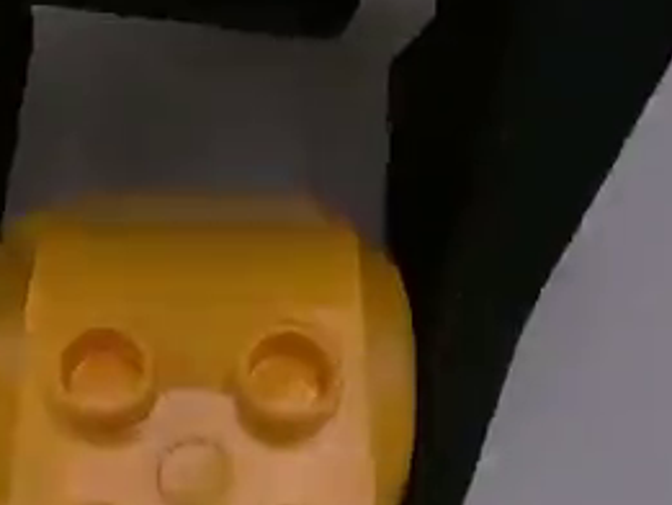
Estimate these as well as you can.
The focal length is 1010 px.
The spot at (531, 153) to the spot at (554, 385), how far (cm)? Number only. -> 6.1
Is the spot at (454, 240) at less than 6 cm from the camera? -> no
The spot at (271, 112) — depth (cm)? Number only. -> 17.3
